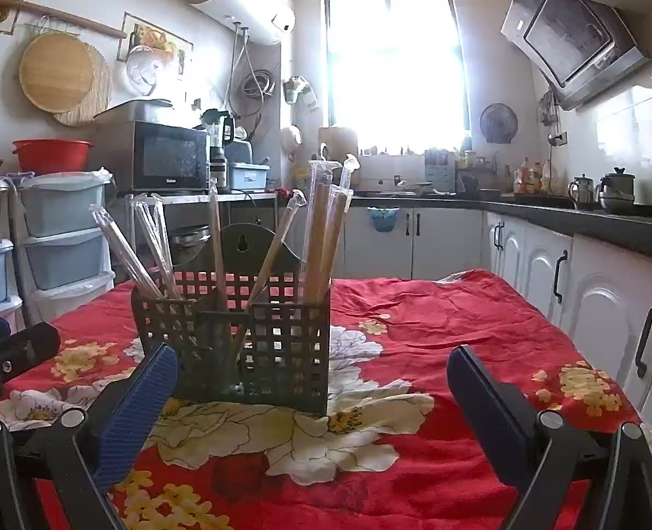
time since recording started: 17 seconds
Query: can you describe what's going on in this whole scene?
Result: it's a kitchen with a table in front, covered in a red cloth with big flowers, and a dark lattice basket holding some long items in clear wrapping stands on it. two dark gripper fingers come in from the left and right edges. behind the table there are white cabinets with a dark countertop, a bright window, and a microwave and plastic drawers on the left.
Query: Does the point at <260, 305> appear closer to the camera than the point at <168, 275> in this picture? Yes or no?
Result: Yes
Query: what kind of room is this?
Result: a kitchen
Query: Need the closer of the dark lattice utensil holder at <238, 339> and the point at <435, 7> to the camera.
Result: The dark lattice utensil holder at <238, 339>
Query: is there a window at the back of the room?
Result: yes, there's a bright window at the back.
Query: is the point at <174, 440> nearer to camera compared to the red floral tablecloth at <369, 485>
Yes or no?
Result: No
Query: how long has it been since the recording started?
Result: it's been 17 seconds since the recording started.
